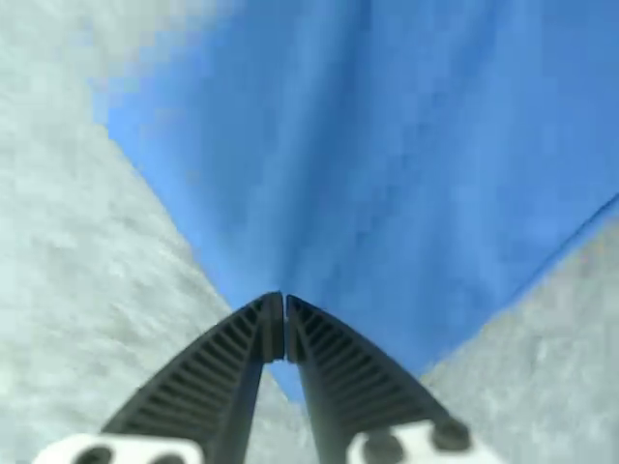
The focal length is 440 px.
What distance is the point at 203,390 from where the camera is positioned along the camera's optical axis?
8.9cm

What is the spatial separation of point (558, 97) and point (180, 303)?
0.550 feet

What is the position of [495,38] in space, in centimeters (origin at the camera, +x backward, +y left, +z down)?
(-16.0, -6.8, -7.1)

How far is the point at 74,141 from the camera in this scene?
0.17 metres

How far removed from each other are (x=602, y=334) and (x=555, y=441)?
0.05m

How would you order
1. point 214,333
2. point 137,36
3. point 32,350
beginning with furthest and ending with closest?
point 32,350, point 137,36, point 214,333

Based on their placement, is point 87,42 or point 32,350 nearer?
point 87,42

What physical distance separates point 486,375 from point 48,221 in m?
0.19

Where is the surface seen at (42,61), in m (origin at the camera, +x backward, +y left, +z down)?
(-0.168, 0.102, -0.066)

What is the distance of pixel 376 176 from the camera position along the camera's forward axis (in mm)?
171

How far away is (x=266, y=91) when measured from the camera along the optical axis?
0.17 metres

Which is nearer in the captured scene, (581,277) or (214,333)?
(214,333)

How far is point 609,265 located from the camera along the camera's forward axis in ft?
0.57

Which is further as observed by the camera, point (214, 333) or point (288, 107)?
point (288, 107)

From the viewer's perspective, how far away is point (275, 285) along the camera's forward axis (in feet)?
0.58

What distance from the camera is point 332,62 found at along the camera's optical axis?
6.47 inches

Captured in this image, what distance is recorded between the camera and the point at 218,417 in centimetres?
8.2

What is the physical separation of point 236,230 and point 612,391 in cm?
16.9

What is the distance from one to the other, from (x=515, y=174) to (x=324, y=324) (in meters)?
0.10

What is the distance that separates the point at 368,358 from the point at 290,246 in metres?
0.08

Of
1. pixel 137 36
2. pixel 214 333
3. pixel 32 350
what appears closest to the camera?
pixel 214 333

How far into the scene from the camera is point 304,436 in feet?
0.61

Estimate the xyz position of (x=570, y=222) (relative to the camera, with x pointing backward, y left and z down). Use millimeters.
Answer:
(-169, -101, -4)
